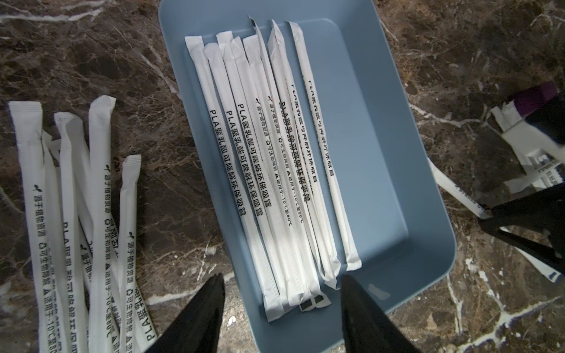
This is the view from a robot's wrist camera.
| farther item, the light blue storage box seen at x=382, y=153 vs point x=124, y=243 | the light blue storage box seen at x=382, y=153 |
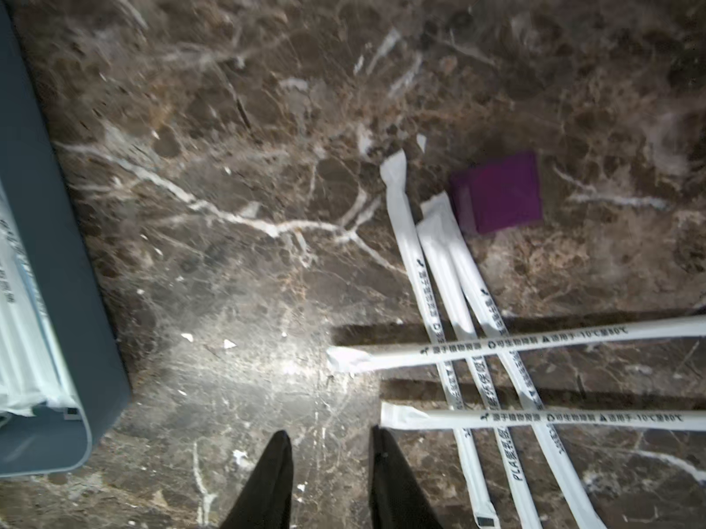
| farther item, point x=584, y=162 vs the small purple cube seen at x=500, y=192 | point x=584, y=162 |
